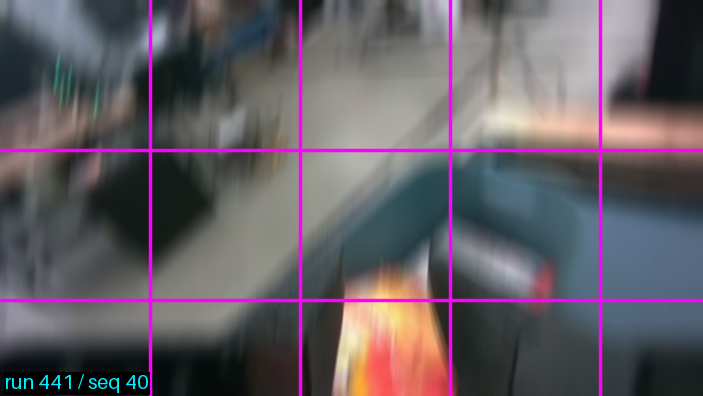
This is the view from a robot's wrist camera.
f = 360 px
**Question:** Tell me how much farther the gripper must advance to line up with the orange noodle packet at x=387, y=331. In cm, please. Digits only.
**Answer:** 12.4

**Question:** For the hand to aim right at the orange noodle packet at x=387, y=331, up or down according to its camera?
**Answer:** down

